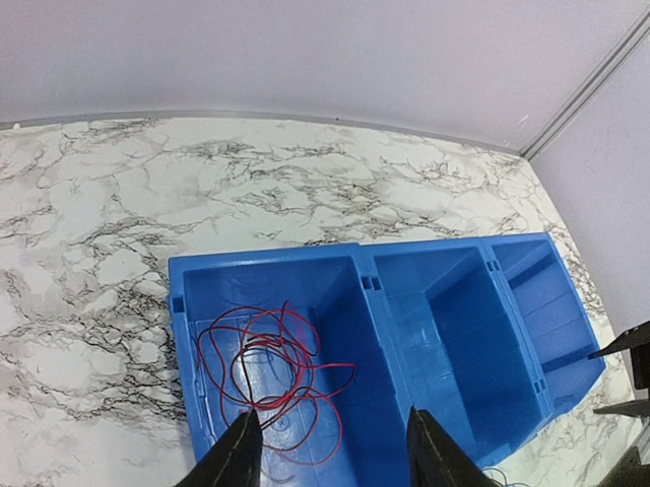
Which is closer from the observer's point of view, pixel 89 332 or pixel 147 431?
pixel 147 431

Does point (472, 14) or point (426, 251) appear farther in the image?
point (472, 14)

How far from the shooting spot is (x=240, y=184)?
42.3cm

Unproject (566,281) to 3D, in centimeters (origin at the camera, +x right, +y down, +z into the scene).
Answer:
(30.8, 4.1, 37.7)

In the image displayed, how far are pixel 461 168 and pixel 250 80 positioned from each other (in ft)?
1.336

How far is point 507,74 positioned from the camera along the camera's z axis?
0.540m

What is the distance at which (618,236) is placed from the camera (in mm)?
578

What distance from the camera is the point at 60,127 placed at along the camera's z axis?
37.3 centimetres

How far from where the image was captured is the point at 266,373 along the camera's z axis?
0.311m

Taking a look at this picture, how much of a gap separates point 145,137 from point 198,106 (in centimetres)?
10.2

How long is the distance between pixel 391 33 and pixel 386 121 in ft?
0.596

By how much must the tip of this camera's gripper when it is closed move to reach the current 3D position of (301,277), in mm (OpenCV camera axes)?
(-26, -31, 191)

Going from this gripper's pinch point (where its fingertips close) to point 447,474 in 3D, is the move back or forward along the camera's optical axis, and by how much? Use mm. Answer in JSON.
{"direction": "back", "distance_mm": 34}

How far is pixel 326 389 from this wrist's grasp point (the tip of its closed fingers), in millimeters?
242

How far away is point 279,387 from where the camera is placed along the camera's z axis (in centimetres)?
30.9

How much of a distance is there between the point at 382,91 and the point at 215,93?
10.82 inches

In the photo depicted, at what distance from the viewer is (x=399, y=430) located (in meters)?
0.222

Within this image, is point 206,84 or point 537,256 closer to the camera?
point 537,256

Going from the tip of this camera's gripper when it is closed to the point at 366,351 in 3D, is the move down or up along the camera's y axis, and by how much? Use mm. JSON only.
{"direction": "down", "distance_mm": 27}

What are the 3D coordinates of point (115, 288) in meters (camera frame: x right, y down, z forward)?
(-0.223, 0.039, 0.305)

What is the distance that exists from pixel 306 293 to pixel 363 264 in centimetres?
6.8

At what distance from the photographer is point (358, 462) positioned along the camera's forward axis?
285mm

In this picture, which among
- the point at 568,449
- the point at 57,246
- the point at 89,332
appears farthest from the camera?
the point at 568,449

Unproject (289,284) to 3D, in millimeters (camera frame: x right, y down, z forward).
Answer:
(-35, 29, 290)

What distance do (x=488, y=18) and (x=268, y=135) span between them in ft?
1.328

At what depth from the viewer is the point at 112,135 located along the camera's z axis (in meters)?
0.394

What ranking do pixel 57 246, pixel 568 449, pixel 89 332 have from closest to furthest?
1. pixel 89 332
2. pixel 57 246
3. pixel 568 449
